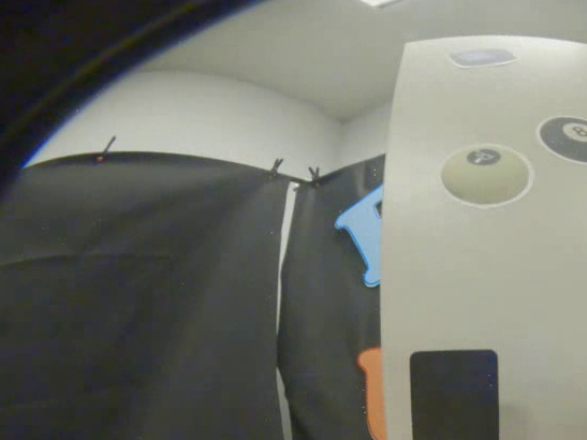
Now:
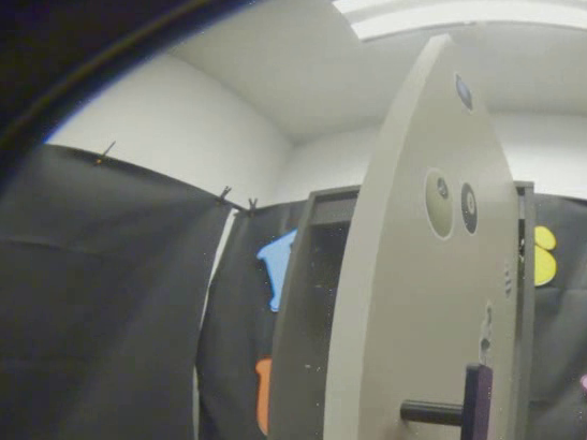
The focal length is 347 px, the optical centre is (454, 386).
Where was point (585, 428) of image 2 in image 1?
out of view
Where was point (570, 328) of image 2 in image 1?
out of view
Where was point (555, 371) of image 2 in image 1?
out of view
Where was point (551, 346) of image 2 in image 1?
out of view
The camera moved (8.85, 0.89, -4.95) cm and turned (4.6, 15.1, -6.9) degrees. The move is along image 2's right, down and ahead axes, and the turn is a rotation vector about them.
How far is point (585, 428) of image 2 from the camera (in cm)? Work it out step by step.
In image 1: out of view, so can't triangulate
Depth by eye ≈ 95.8 cm
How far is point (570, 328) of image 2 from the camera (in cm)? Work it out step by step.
In image 1: out of view, so can't triangulate
Depth by eye ≈ 98.0 cm
